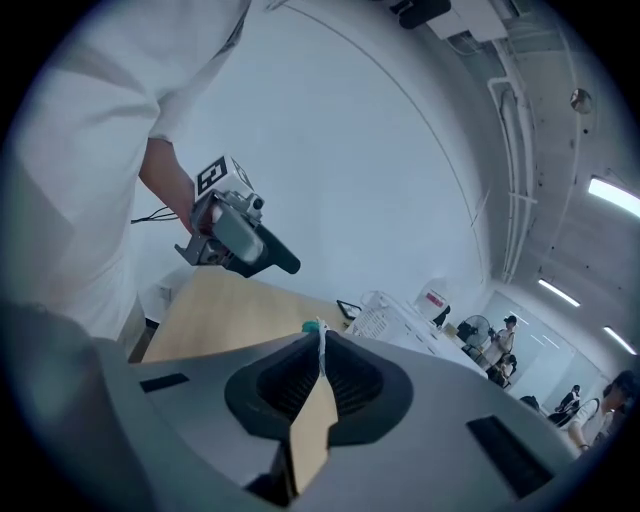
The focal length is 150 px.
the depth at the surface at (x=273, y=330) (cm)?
44.3 centimeters, roughly.

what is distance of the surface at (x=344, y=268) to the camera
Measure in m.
0.980 meters or so.

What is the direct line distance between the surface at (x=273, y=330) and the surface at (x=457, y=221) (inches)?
Straight line: 72.8 inches.

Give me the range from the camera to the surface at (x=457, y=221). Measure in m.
Roughly 1.239 meters from the viewpoint.

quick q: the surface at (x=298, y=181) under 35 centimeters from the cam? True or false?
False

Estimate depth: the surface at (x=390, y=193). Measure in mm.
Around 873 millimeters.

